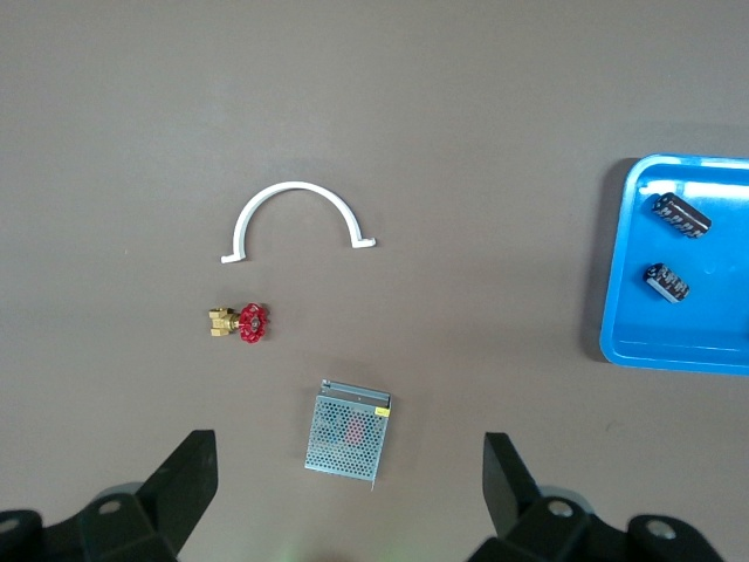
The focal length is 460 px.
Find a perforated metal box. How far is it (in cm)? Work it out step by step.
Pixel: (352, 415)
Endpoints: (339, 475), (356, 386)
Apparent span = sqrt((356 - 339)**2 + (475 - 386)**2) = 91 px
Physical span ~ 12.3 cm
Depth = focal length * physical span / apparent span = 460 * 12.3 / 91 = 62.2 cm
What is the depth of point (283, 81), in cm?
56.2
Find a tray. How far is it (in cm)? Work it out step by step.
Pixel: (698, 334)
Endpoints: (673, 369), (688, 156)
Apparent span = sqrt((688 - 673)**2 + (369 - 156)**2) = 214 px
Physical span ~ 26.1 cm
Depth = focal length * physical span / apparent span = 460 * 26.1 / 214 = 56.1 cm
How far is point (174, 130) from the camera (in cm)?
57.9
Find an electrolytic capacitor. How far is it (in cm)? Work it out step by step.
Pixel: (670, 207)
Endpoints: (658, 199), (705, 232)
Apparent span = sqrt((705 - 658)**2 + (232 - 199)**2) = 57 px
Physical span ~ 6.8 cm
Depth = focal length * physical span / apparent span = 460 * 6.8 / 57 = 54.9 cm
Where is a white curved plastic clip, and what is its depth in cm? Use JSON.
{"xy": [240, 231], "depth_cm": 58.1}
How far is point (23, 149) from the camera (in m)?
0.59
